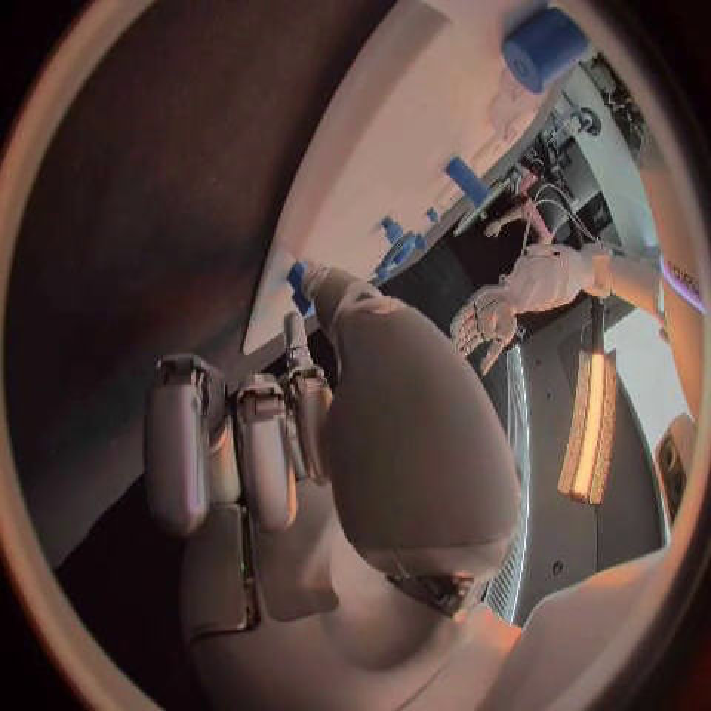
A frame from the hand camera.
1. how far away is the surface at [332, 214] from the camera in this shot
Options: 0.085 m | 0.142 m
0.085 m
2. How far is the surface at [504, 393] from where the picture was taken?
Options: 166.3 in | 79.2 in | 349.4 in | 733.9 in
79.2 in
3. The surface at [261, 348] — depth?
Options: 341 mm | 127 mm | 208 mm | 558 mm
208 mm
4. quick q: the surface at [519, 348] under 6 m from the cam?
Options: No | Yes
Yes
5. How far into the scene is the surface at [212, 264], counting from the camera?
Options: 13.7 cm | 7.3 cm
7.3 cm
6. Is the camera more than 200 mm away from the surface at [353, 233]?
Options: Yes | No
No
